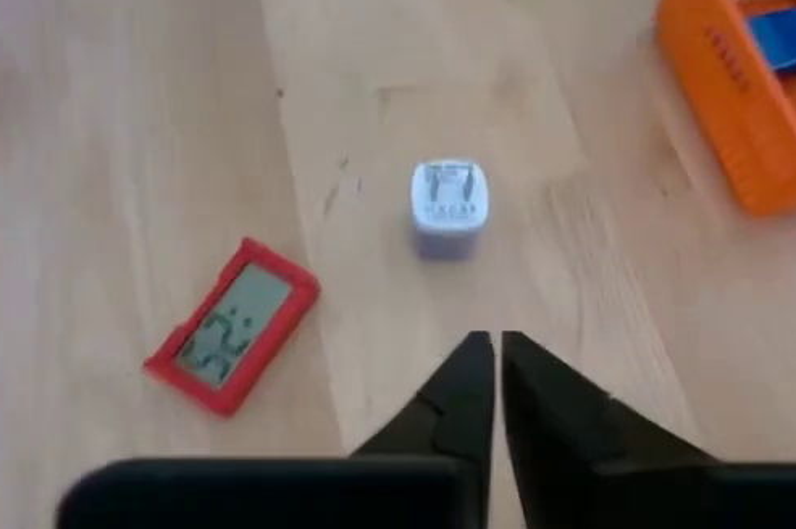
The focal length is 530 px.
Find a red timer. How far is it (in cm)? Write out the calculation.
Position in the image: (218, 350)
Endpoints: (186, 392), (283, 258)
Apparent size = sqrt((283 - 186)^2 + (392 - 258)^2) = 165 px
Real size ≈ 5.8 cm
Depth = focal length * real size / apparent size = 530 * 5.8 / 165 = 18.6 cm
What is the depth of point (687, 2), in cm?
25.2
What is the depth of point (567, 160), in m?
0.253
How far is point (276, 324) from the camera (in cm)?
19.8
